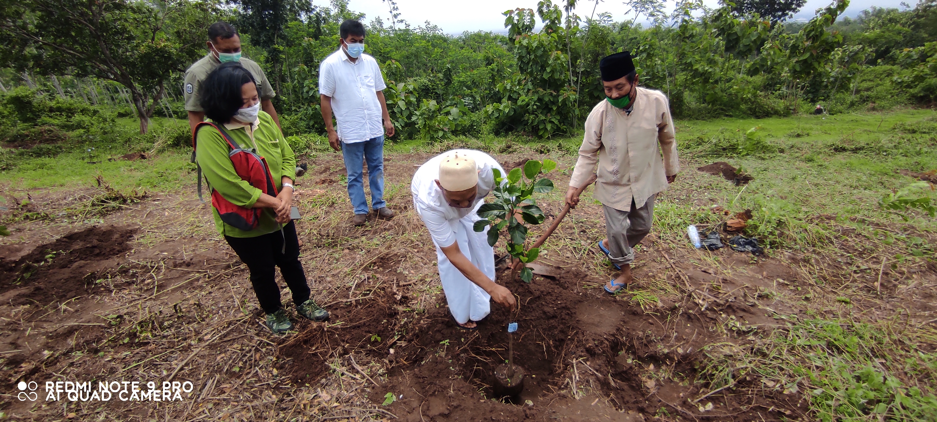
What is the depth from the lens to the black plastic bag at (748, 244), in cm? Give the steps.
Edge pixels: (729, 241), (763, 249)
True size parallel to the image plane ≈ 28.1 cm
Apparent size = √((763 - 729)² + (249 - 241)²) = 35 px
Focal length ≈ 400 px
Depth = focal length × true size / apparent size = 400 × 28.1 / 35 = 321.1 cm
